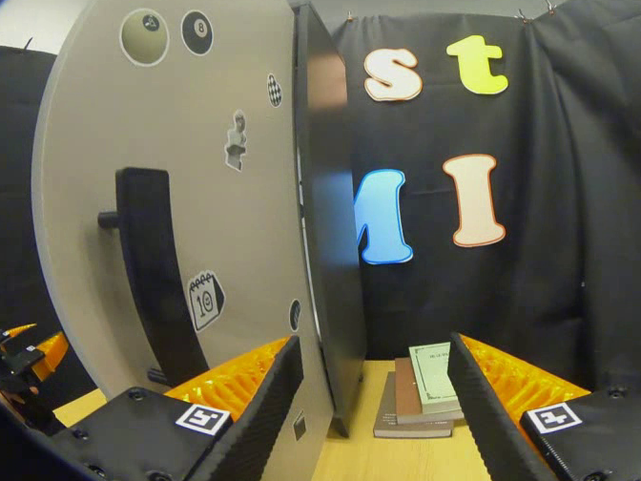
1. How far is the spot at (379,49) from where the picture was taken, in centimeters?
79.6 centimeters
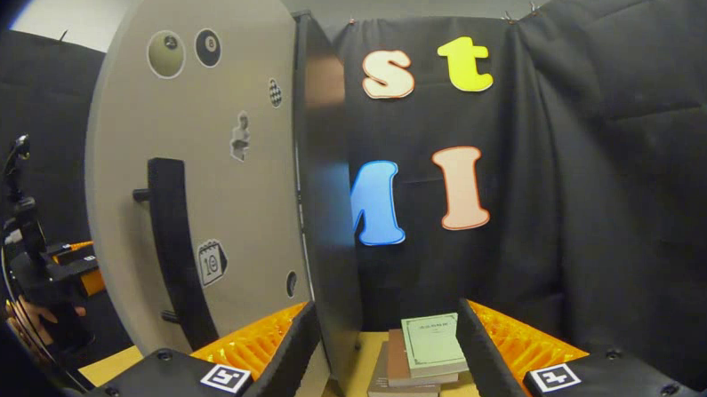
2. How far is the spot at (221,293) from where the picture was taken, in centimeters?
22.5 centimeters
